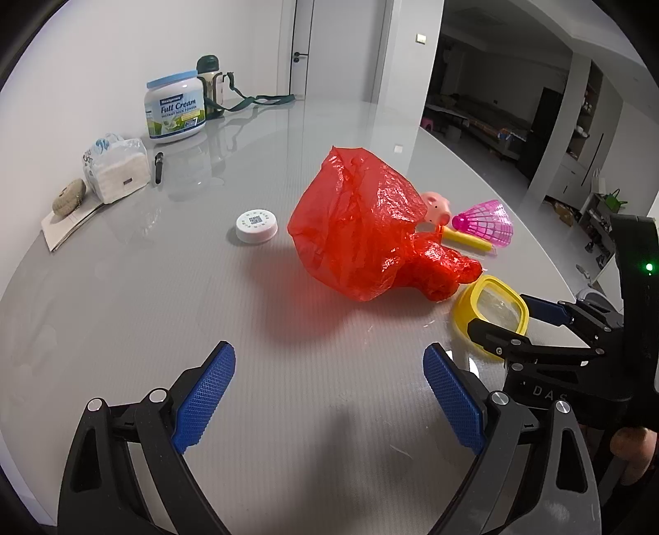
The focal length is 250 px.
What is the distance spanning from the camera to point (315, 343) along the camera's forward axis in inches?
6.44

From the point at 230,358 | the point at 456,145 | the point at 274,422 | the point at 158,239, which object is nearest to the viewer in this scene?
the point at 230,358

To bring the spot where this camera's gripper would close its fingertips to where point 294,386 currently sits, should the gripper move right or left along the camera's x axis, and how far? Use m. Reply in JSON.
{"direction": "left", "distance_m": 0.021}

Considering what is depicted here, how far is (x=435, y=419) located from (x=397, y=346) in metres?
0.059

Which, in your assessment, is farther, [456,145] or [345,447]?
[456,145]

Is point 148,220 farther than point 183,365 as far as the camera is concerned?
Yes

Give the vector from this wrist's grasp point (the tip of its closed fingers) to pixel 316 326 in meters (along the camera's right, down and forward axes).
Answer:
(-0.009, 0.001, 0.041)

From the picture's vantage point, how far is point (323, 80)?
1849mm

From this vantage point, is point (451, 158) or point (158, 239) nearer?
point (158, 239)

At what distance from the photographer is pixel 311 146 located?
1.322 ft

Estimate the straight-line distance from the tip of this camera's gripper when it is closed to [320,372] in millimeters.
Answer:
33

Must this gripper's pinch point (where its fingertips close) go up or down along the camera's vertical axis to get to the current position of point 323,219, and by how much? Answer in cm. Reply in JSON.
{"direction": "up", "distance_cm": 6.7}

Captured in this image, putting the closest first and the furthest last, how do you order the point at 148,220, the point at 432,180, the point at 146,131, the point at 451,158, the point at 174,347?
the point at 174,347 → the point at 148,220 → the point at 432,180 → the point at 451,158 → the point at 146,131

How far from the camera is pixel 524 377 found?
0.303 ft

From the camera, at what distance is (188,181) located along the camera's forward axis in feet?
0.978

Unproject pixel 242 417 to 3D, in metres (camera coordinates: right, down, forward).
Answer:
(-0.051, 0.083, 0.125)

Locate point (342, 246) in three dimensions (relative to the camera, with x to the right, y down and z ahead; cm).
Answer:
(0.7, -1.6, 14.0)

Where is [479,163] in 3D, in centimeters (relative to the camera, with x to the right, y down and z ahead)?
(210.2, -157.9, 283.5)

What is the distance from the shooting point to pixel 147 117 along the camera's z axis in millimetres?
359

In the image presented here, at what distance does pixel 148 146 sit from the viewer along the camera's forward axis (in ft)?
1.377

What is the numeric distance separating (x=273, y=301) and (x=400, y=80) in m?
2.287

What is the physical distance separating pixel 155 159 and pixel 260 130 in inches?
9.02

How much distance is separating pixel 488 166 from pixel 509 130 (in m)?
1.340

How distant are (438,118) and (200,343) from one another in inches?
206.75

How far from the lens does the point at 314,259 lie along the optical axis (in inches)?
5.93

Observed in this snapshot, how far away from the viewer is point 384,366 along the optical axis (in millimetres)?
156

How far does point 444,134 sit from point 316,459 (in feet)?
15.300
